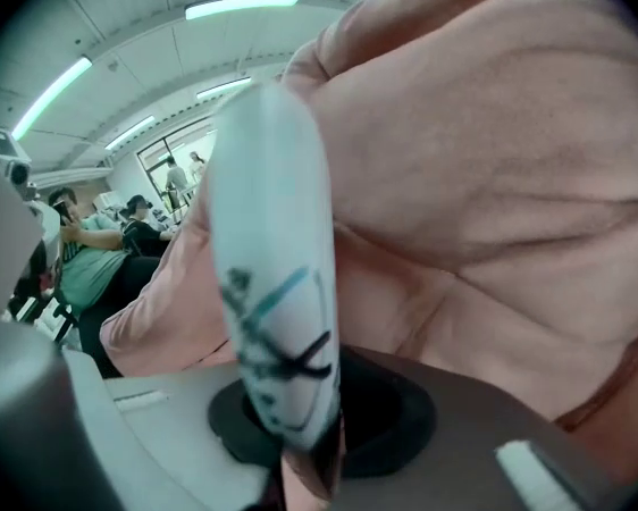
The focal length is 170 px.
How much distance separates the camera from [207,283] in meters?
0.27

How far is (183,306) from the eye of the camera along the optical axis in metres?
0.25

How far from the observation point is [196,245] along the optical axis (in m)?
0.27

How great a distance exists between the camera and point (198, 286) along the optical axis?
0.859 ft

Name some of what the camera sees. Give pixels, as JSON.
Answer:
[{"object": "book", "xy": [273, 273]}]

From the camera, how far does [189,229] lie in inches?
10.51
